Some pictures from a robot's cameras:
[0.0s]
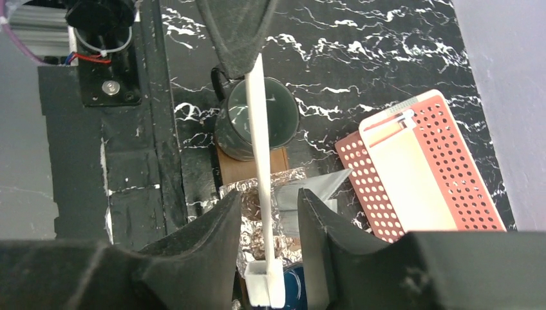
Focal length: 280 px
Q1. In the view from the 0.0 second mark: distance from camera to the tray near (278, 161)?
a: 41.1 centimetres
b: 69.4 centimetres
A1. a

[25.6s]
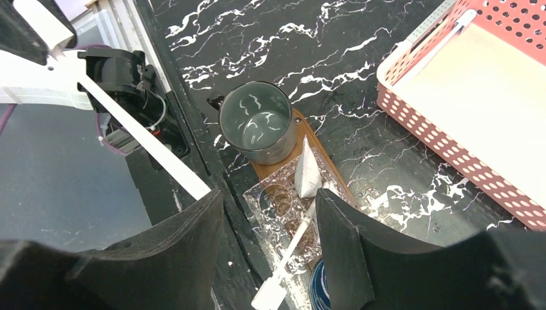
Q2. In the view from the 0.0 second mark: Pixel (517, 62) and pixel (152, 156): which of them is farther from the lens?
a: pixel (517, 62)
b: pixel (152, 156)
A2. a

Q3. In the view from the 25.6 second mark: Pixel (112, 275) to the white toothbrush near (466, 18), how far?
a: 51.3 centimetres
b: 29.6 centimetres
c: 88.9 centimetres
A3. a

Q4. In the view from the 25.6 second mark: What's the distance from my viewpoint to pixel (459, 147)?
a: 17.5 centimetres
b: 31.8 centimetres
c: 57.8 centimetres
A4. b

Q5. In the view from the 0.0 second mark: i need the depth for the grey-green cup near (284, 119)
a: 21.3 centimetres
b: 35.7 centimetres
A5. b

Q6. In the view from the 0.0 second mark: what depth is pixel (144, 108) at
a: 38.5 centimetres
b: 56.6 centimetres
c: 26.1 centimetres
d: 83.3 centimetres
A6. a

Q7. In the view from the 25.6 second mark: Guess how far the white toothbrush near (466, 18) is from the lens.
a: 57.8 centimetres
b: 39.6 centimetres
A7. b

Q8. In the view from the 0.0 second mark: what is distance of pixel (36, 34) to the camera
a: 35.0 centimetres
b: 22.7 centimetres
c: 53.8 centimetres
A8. a

